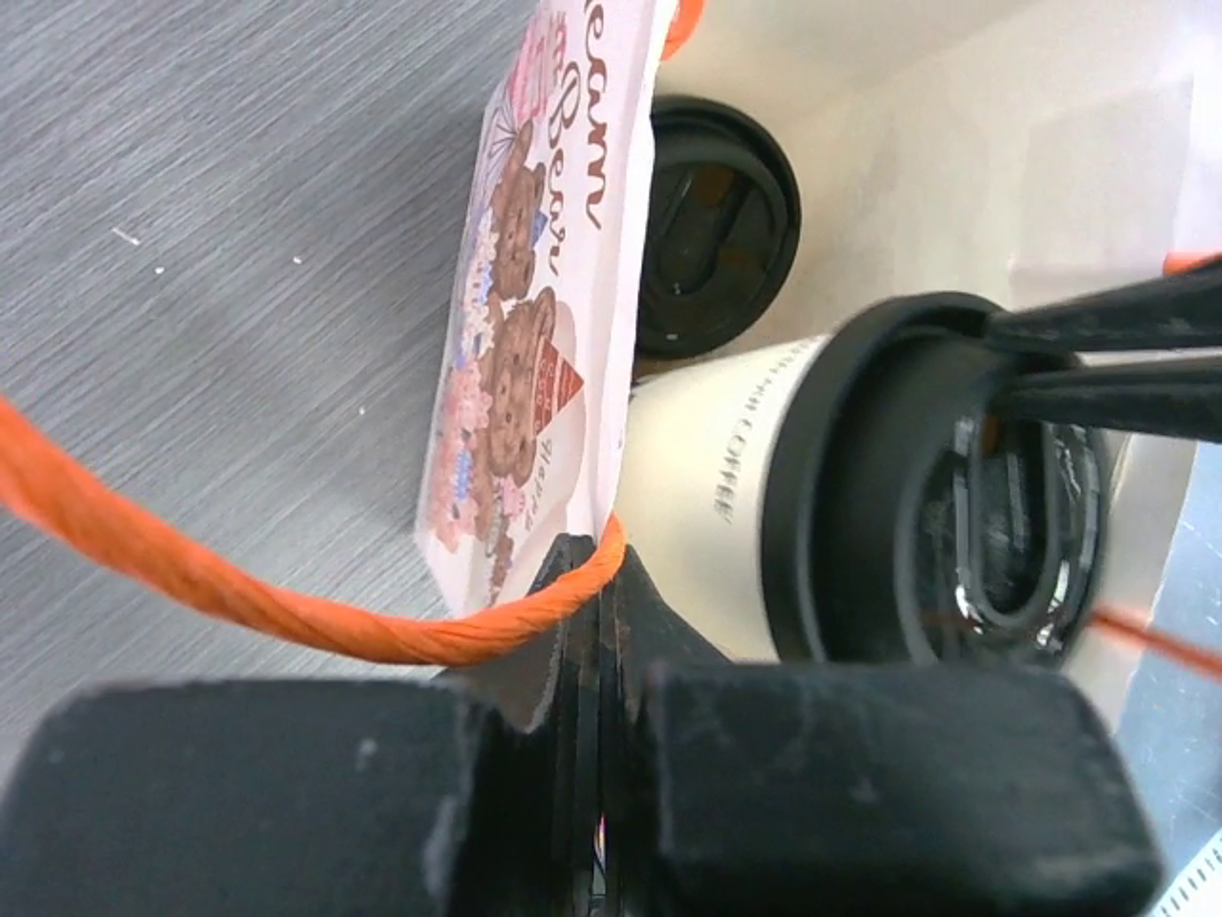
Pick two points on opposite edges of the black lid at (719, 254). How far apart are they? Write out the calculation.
True span: about 7.8 cm
Edge pixels: (713, 348), (729, 110)
Apparent span = sqrt((729 - 713)^2 + (348 - 110)^2) = 239 px
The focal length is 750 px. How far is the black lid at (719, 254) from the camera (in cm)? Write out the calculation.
Distance = focal length * true span / apparent span = 750 * 7.8 / 239 = 24.5 cm
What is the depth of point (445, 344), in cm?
35.8
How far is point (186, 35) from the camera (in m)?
0.310
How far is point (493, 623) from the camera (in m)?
0.095
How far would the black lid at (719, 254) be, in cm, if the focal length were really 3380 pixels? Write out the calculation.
Distance = focal length * true span / apparent span = 3380 * 7.8 / 239 = 110.3 cm
